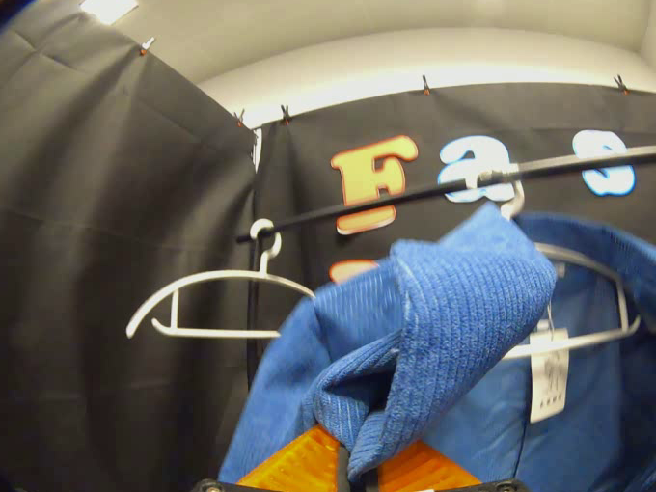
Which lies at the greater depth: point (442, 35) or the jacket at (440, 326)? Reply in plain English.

Point (442, 35), I'd say.

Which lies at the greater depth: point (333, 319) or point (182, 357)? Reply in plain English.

Point (182, 357), I'd say.

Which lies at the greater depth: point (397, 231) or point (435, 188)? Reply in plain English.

Point (397, 231), I'd say.

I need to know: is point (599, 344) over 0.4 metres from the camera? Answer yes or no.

no

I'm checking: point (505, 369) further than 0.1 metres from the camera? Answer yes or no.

yes

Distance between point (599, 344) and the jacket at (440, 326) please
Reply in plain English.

I get 0.241 metres.

